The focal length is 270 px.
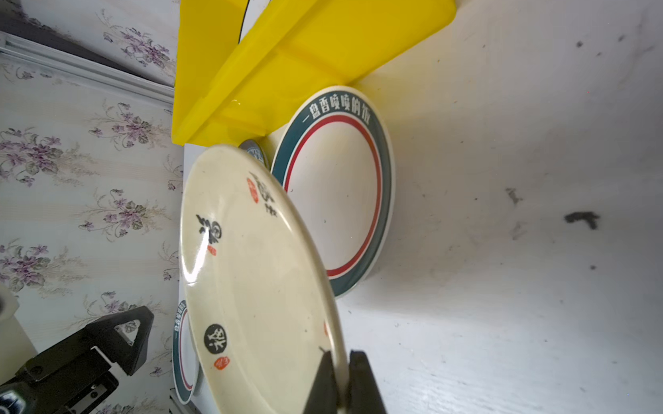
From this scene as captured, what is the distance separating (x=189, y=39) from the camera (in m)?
0.388

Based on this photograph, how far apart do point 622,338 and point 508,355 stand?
0.047 meters

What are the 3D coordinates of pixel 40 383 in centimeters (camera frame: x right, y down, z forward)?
(-24.8, 14.1, 23.6)

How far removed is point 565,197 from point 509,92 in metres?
0.062

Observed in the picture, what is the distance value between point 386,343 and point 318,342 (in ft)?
0.319

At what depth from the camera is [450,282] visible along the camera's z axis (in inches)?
6.46

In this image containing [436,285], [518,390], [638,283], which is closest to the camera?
[638,283]

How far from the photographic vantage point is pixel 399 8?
0.535 ft

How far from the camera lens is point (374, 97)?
227 mm

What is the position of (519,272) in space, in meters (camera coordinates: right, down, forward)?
(0.099, 0.032, 0.136)

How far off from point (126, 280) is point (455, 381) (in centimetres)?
77.6

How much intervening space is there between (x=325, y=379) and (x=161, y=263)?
2.605 feet

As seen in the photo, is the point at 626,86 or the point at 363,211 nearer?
the point at 626,86

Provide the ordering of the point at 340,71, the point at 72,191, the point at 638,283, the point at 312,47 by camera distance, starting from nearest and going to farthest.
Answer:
the point at 638,283 < the point at 312,47 < the point at 340,71 < the point at 72,191

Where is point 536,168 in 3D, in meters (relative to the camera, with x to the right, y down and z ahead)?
(0.106, -0.018, 0.135)

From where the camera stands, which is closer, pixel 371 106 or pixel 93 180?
pixel 371 106

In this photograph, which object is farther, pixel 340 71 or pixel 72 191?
pixel 72 191

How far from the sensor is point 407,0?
0.157 metres

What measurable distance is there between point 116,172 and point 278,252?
2.514 ft

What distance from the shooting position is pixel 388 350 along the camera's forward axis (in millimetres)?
195

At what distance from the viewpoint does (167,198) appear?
0.761m

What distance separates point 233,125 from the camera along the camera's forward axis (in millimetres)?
329

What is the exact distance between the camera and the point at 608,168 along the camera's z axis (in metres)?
0.114
